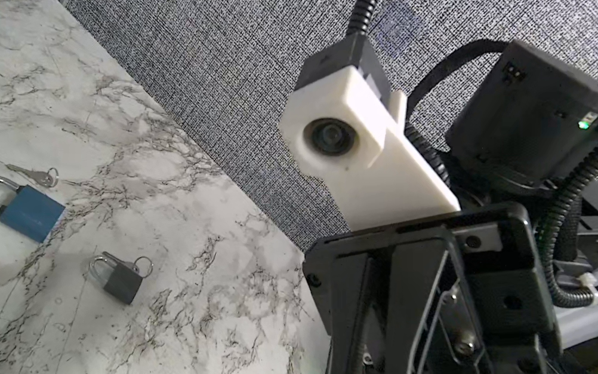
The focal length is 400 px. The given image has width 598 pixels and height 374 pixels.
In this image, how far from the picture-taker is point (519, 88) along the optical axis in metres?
0.217

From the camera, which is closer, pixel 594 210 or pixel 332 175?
pixel 332 175

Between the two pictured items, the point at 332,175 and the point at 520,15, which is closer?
the point at 332,175

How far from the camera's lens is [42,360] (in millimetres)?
266

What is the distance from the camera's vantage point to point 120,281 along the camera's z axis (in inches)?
13.94

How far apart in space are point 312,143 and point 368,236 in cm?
5.7

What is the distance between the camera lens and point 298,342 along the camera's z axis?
513mm

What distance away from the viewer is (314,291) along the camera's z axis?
0.206 meters

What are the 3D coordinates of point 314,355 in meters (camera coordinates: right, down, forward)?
(0.017, 0.204, 0.520)

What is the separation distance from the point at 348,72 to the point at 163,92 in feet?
2.143

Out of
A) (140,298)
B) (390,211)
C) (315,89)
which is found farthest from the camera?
(140,298)

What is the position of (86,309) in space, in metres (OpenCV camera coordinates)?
(-0.182, 0.098, 0.318)

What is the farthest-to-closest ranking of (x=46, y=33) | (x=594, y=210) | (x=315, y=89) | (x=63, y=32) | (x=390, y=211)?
(x=63, y=32) → (x=46, y=33) → (x=594, y=210) → (x=390, y=211) → (x=315, y=89)

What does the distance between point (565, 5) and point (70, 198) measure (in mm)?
687

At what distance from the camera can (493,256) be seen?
0.178 meters

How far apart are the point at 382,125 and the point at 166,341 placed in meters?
0.299

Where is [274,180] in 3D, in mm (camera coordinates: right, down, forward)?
(-48, -10, 742)

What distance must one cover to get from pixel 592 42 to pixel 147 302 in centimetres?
67.2

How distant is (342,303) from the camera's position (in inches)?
6.60

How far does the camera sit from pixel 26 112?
420mm

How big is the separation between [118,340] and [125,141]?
28.0 cm

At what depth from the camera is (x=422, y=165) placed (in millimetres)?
173
